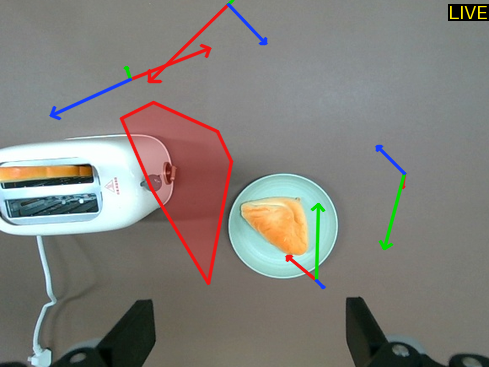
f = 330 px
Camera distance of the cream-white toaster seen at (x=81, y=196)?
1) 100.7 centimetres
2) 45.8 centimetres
2)
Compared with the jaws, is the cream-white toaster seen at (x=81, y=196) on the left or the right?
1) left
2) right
1)
